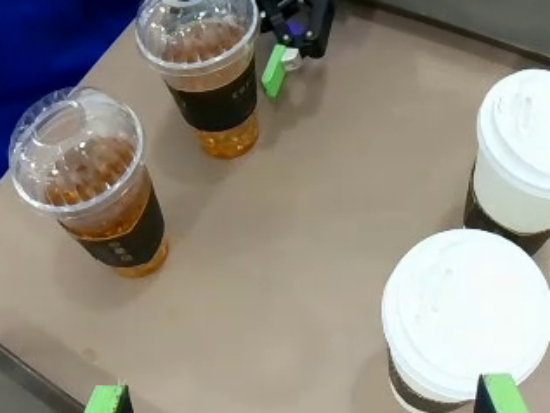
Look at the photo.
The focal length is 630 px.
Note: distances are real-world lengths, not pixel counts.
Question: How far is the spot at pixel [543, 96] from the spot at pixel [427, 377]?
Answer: 7.3 in

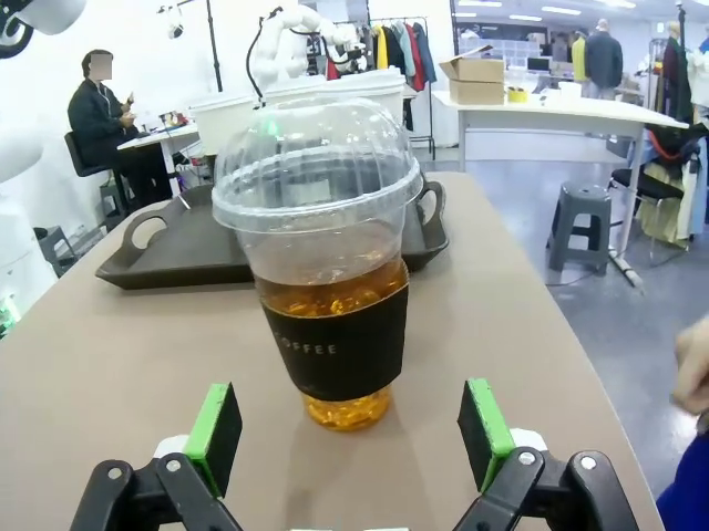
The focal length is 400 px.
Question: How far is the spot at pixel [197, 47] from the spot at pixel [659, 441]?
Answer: 117.4 in

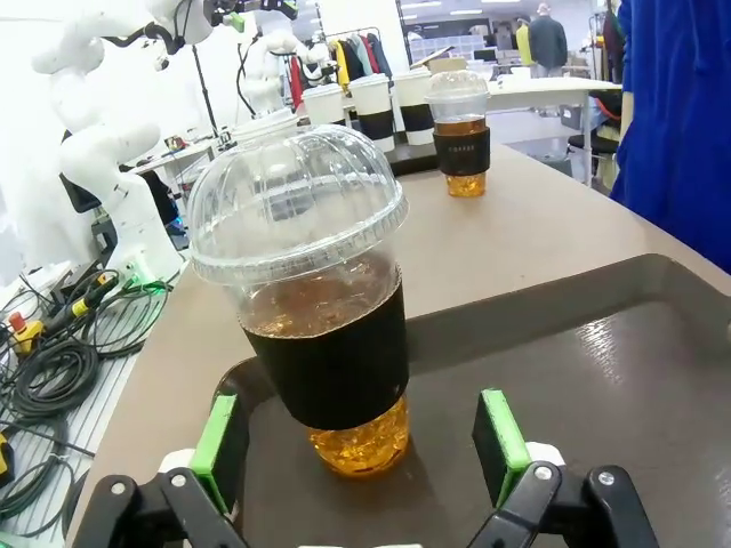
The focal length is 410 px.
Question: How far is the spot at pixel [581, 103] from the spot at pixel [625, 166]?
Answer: 72.4 in

